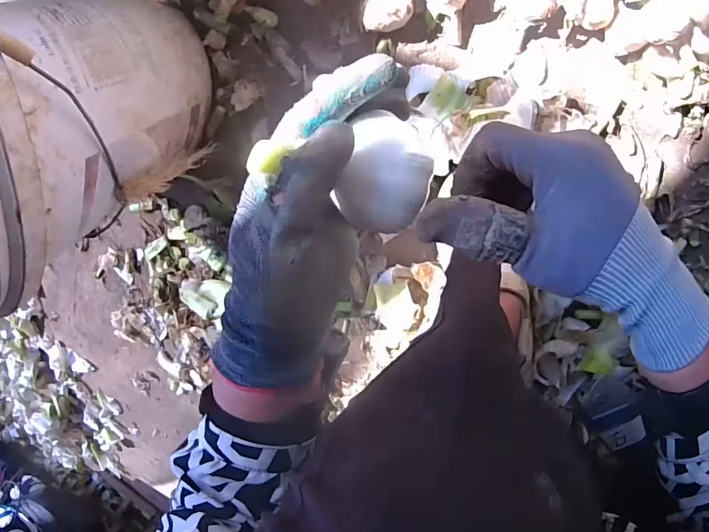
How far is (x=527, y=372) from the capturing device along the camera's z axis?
54.6 cm

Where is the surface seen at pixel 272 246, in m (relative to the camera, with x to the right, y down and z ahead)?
(-0.037, -0.009, 0.214)

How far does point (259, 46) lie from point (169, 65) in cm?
11.1

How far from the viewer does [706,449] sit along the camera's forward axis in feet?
0.675

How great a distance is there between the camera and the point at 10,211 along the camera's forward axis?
0.287 metres

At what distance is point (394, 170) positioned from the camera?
0.233 metres

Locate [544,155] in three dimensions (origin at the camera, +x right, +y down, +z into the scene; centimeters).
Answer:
(8.7, -5.0, 20.3)

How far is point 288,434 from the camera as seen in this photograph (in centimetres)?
29.1

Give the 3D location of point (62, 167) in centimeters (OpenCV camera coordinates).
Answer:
(-24.4, -7.8, 34.0)

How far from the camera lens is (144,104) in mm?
430

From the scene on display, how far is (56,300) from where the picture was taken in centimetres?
85.5

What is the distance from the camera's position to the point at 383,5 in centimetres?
41.5

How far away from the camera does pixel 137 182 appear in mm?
452
